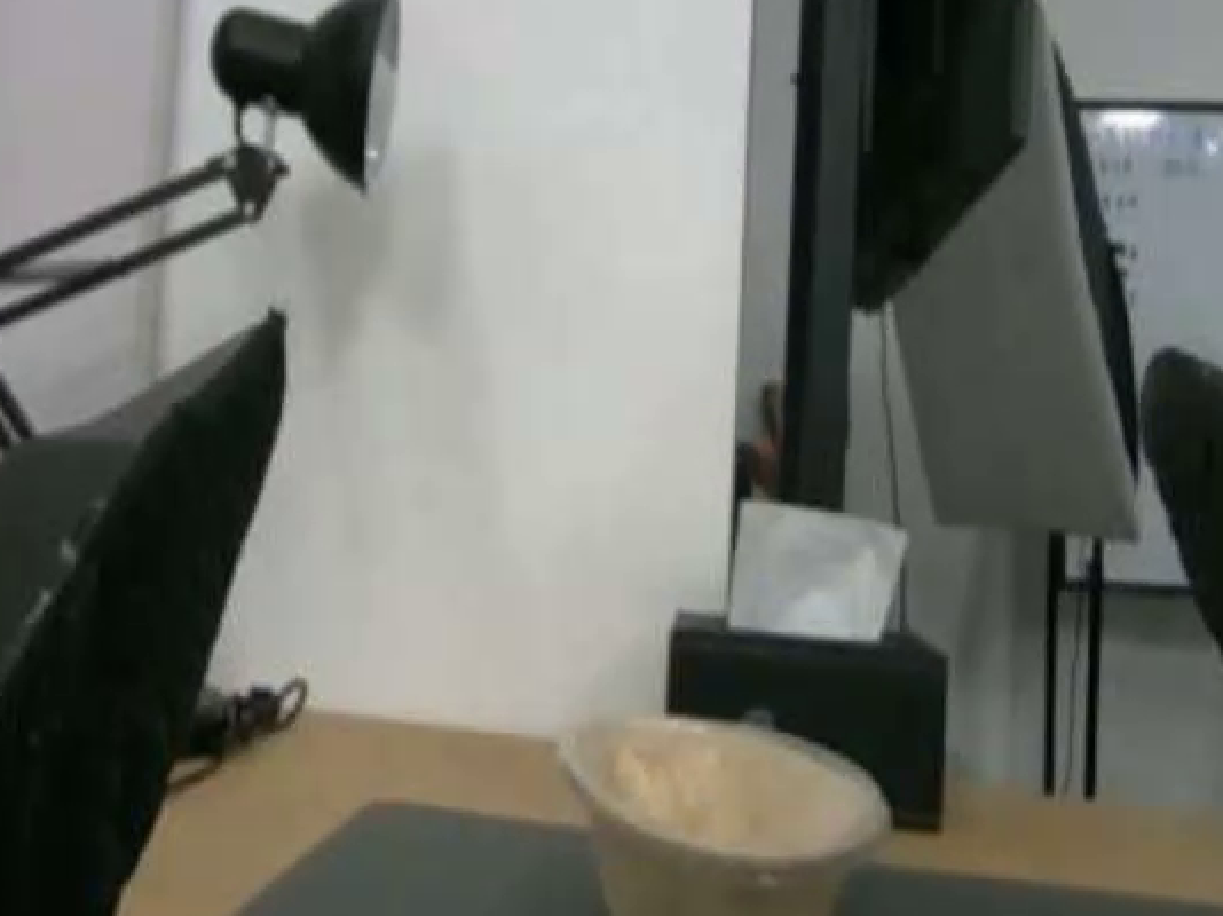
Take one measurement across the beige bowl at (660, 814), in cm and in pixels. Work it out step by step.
True size ≈ 14.3 cm
Edge pixels: (562, 757), (830, 914)
Size in the image = √((830 - 562)² + (914 - 757)²) = 311 px
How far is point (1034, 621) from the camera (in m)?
2.91
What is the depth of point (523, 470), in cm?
98.5
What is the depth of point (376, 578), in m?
0.99
